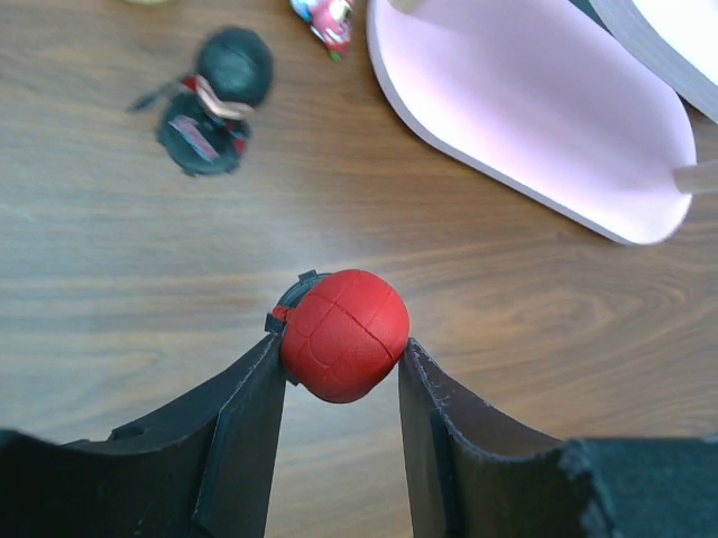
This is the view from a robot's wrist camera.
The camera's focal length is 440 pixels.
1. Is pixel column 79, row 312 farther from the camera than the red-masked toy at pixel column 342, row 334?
yes
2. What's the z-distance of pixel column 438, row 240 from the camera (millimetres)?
around 365 millimetres
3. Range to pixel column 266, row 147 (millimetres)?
around 305 millimetres
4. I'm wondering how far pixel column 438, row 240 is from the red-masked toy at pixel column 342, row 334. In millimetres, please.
around 259 millimetres
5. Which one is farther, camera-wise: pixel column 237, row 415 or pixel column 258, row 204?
pixel column 258, row 204
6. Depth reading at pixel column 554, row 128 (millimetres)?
around 382 millimetres
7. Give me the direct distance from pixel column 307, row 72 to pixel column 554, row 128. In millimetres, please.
around 219 millimetres
